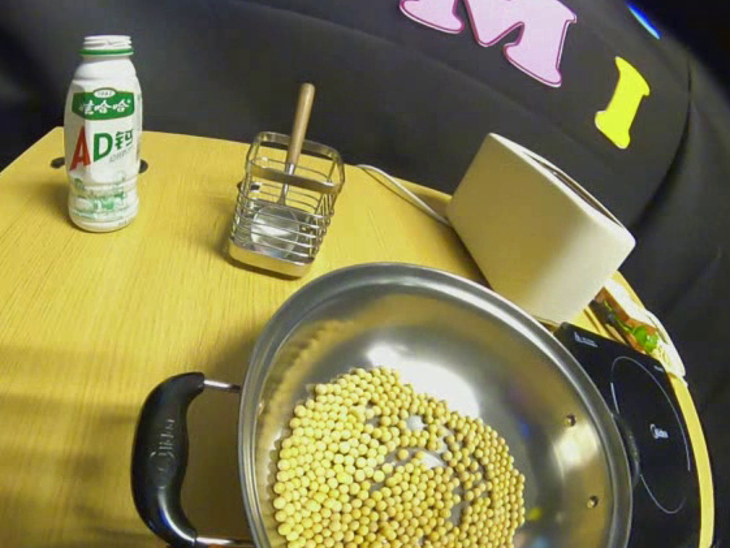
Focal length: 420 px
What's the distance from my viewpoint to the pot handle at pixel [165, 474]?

4.3 inches.

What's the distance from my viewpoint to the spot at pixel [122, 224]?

12.4 inches.

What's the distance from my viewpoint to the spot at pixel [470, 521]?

8.8 inches.

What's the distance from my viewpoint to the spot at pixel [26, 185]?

12.9 inches.

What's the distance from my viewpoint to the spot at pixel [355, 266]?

10.5 inches.

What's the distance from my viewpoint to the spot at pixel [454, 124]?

29.1 inches.

